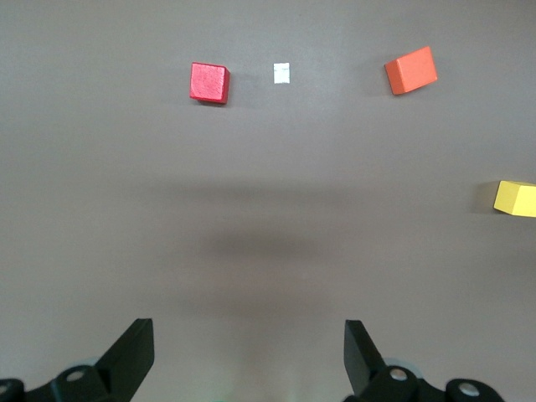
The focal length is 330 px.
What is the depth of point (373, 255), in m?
0.584
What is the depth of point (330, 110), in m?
0.521
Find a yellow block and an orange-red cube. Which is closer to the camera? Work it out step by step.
Yellow block: pixel (516, 196), depth ≈ 51.2 cm
Orange-red cube: pixel (410, 71), depth ≈ 46.4 cm
Depths: 46.4 < 51.2
Closer: orange-red cube
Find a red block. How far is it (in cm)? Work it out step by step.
Location: (209, 79)
Edges: (190, 80), (229, 85)
Span in the image = √((229 - 190)² + (85 - 80)²) = 39 px
True span ≈ 5.6 cm
Depth = focal length × true span / span in the image = 330 × 5.6 / 39 = 47.4 cm
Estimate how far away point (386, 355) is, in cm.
63.8
